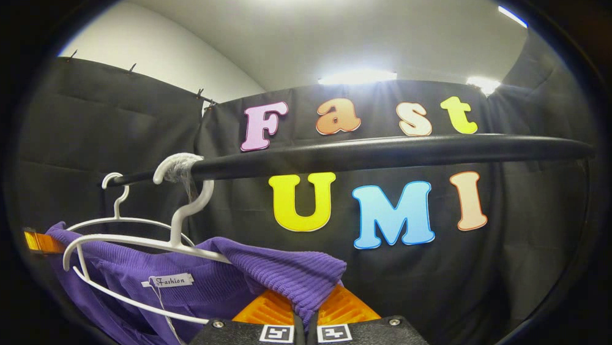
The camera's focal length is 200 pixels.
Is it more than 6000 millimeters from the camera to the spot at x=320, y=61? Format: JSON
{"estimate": false}

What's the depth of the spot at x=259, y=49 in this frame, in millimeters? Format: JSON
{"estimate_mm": 2339}

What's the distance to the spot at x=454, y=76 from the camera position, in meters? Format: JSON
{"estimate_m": 2.433}

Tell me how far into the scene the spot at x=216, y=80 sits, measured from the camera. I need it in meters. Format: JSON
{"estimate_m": 2.080}

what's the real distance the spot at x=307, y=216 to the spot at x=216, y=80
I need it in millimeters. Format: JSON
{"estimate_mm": 2276}

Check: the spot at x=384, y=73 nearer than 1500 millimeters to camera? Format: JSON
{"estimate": false}

